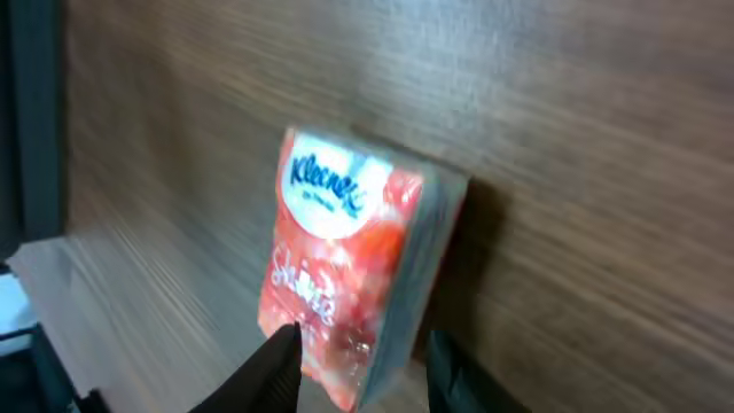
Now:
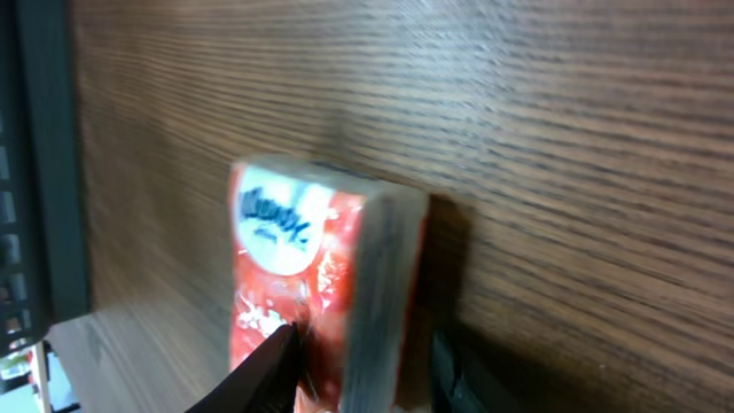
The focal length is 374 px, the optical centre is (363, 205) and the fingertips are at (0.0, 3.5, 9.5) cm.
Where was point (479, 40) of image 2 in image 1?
[493, 28]
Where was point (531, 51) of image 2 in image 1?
[534, 45]
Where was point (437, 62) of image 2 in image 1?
[453, 41]
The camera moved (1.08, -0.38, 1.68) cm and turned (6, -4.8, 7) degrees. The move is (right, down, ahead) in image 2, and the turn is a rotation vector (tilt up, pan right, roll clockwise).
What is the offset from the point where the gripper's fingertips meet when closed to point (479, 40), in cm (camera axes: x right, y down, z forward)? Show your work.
Same point in image 1: (493, 28)
Lens distortion: small
With the camera's turn undone = (493, 28) rotated by (-6, 4.8, -7) degrees = (502, 53)
Parallax in x = 502 − 479 = 23 px
Pixels from centre = 502 − 363 = 139 px
Depth = (focal length × move right − pixels from centre × move ahead) / parallax = (374 × 1.08 − 139 × 1.68) / 23 = (403.92 − 233.52) / 23 = 170.4 / 23 = 7.4 cm
Right of the camera = (x − centre x) × depth / focal length = (479 − 363) × 7.4 / 374 = 2.3 cm
Down from the camera = (y − centre y) × depth / focal length = (40 − 205) × 7.4 / 374 = -3.3 cm
From the fingertips = (right, down, depth) − fingertips = (2.3, -3.3, 7.4) − (0.0, 3.5, 9.5) = (2.3, -6.8, -2.1) cm
Between the fingers? no
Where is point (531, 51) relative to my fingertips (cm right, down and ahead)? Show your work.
Same point in image 1: (534, 45)
Lens distortion: small, but there's too little parallax to triangulate reliably
Depth by eye ≈ 7.6 cm
Right of the camera = (x − centre x) × depth / focal length = (531 − 363) × 7.6 / 374 = 3.4 cm
Down from the camera = (y − centre y) × depth / focal length = (51 − 205) × 7.6 / 374 = -3.1 cm
From the fingertips = (right, down, depth) − fingertips = (3.4, -3.1, 7.6) − (0.0, 3.5, 9.5) = (3.4, -6.6, -1.9) cm
Between the fingers? no
